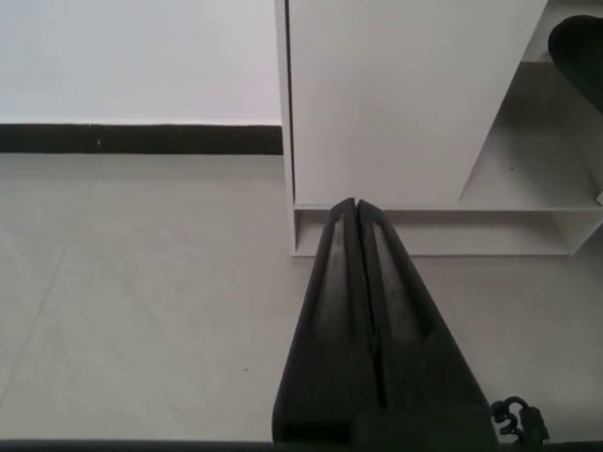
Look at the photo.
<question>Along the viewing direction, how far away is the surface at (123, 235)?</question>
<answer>80.9 centimeters.</answer>
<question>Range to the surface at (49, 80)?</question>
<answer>80.1 centimeters.</answer>
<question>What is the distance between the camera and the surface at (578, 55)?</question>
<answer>42.4 centimeters.</answer>
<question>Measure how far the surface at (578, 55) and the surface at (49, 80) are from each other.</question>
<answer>86.9 centimeters.</answer>
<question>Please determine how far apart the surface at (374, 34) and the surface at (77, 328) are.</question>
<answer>65.4 centimeters.</answer>
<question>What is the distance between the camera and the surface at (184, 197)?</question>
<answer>85.9 centimeters.</answer>
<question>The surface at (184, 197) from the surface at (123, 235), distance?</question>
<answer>13.7 centimeters.</answer>
